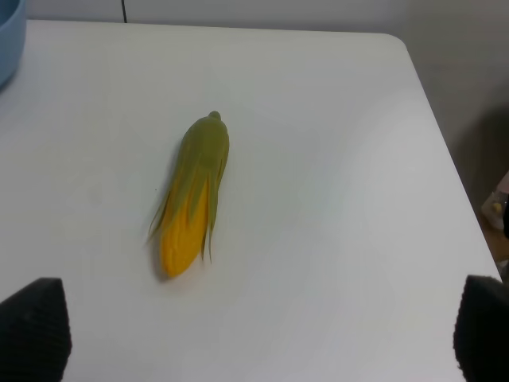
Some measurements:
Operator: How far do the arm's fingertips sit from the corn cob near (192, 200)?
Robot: 0.302 metres
